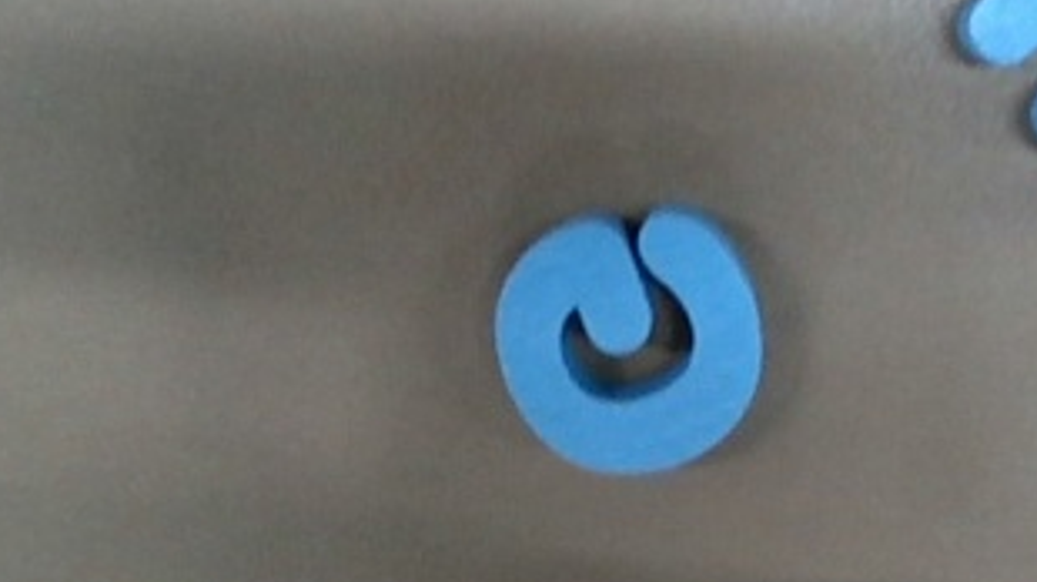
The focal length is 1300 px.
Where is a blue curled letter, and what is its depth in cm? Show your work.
Pixel: (623, 429)
Edge pixels: (498, 360), (760, 328)
Size in pixels = √((760 - 498)² + (360 - 328)²) = 264 px
Physical size ≈ 3.1 cm
Depth = focal length · physical size / size in pixels = 1300 · 3.1 / 264 = 15.3 cm
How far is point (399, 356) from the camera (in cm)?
16.1
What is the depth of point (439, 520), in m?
0.16
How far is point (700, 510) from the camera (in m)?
0.16
